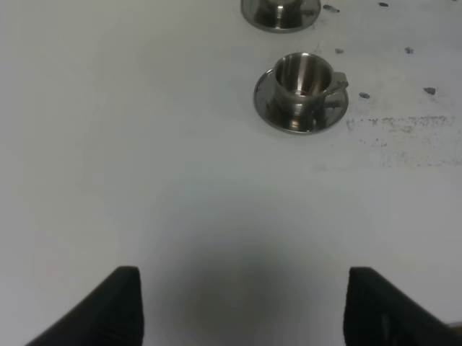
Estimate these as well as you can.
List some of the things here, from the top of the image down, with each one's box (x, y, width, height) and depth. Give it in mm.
1. metal cup: [273, 53, 76, 79], 438 mm
2. metal saucer: [254, 68, 95, 67], 441 mm

